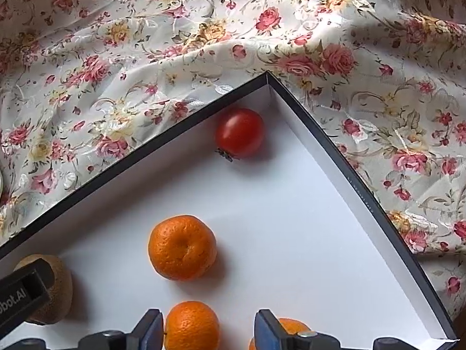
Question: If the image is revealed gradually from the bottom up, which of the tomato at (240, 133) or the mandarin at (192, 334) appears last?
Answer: The tomato

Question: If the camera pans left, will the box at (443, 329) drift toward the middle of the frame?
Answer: No

